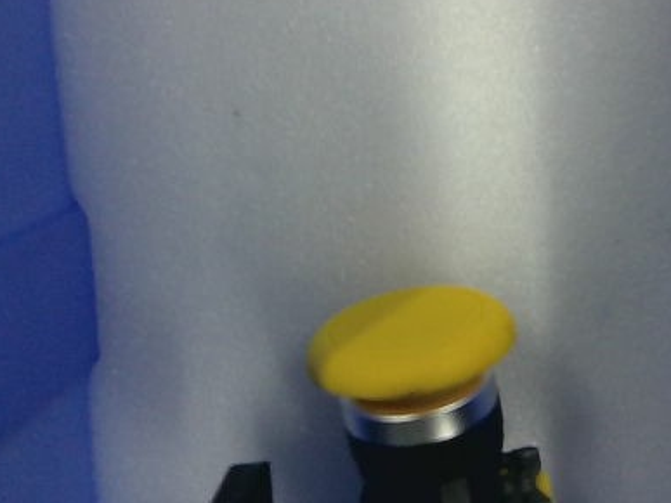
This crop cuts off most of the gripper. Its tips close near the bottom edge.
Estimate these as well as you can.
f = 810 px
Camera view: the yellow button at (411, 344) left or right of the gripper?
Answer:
left
